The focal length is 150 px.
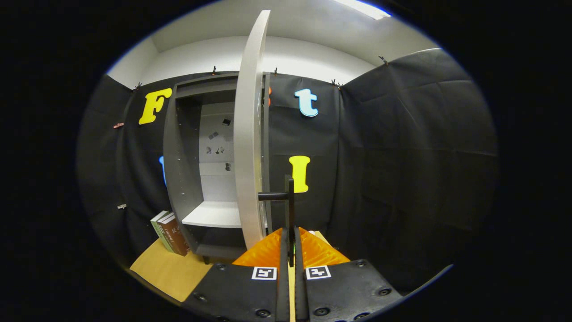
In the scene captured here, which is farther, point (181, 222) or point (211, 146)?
point (211, 146)

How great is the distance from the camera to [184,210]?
191 millimetres

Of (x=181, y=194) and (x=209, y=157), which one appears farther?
(x=209, y=157)

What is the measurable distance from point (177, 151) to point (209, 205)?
0.134 meters

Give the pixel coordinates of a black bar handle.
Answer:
(289, 205)

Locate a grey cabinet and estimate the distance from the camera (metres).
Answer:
(181, 170), 0.198 metres

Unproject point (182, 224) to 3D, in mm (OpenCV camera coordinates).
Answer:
(-182, 112, 180)

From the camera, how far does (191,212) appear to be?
0.687 ft

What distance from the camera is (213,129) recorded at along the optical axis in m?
0.262

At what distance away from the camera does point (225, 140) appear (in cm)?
27.0

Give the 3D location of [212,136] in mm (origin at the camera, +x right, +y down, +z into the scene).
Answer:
(-158, -71, 264)

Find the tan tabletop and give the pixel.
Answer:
[165,270]

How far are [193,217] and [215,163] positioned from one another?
0.421 ft

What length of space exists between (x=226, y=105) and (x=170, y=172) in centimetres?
18.5

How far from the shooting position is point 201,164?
0.262m

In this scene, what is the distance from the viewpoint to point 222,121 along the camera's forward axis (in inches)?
10.39

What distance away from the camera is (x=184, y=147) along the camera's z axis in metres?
0.209

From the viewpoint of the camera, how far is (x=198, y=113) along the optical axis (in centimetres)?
24.1

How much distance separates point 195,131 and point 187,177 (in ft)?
0.350

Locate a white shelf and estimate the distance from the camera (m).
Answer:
(213, 214), 0.215 m
